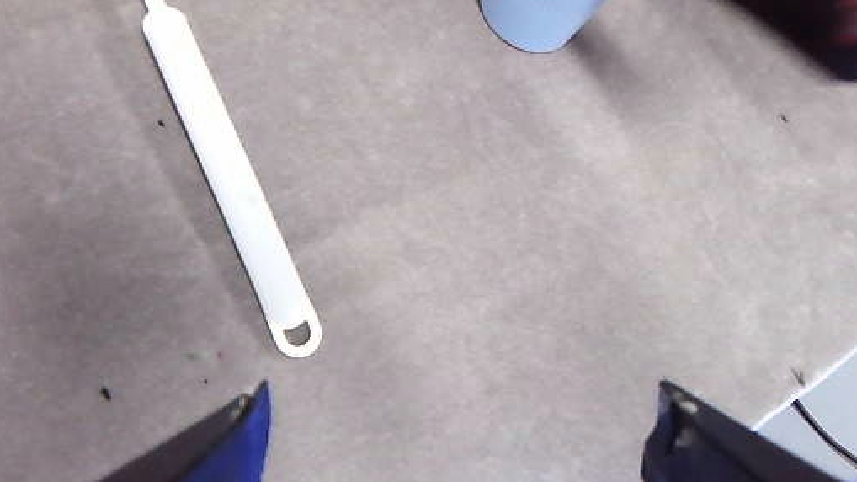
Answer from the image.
the brush at pixel column 223, row 179 horizontal side vs hand:
Left
jaw tips to the brush at pixel column 223, row 179 forward along the tool axis:
20.1 centimetres
